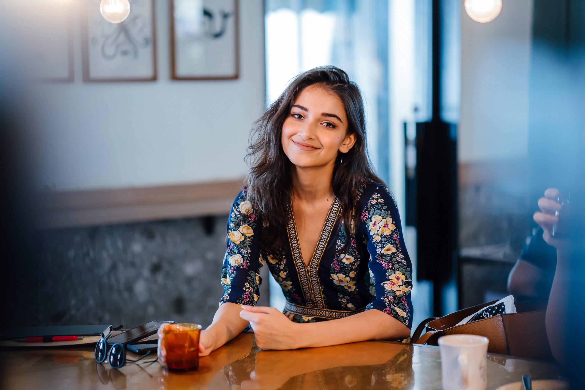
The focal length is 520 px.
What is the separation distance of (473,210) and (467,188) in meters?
0.15

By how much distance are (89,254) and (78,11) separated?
1.18 m

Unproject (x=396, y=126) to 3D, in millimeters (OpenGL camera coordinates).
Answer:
(688, 451, -3469)

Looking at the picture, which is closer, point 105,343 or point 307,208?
point 105,343

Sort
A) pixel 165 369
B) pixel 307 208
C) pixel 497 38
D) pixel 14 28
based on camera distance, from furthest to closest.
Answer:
1. pixel 497 38
2. pixel 14 28
3. pixel 307 208
4. pixel 165 369

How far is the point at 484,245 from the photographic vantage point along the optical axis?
3.23 m

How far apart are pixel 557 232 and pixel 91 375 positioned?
1053 mm

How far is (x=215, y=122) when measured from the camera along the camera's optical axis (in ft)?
9.47

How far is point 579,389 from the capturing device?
1.38ft

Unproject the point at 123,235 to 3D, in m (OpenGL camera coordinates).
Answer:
(-0.88, -0.21, -2.73)

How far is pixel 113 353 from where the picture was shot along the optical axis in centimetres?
103

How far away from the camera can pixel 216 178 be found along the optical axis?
292 centimetres

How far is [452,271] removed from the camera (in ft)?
10.9

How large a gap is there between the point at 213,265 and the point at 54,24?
1.47 meters

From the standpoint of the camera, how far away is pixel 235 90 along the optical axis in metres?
2.91

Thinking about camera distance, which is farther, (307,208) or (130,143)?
(130,143)

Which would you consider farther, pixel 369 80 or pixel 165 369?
pixel 369 80

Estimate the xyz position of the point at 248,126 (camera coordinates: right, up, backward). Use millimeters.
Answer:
(-247, 390, -2967)

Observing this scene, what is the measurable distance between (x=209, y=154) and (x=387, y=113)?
1265 mm

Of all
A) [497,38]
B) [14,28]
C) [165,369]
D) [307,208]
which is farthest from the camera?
[497,38]

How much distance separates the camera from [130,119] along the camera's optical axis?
2674 millimetres

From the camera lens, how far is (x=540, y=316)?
46.8 inches

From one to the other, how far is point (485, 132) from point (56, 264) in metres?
2.48
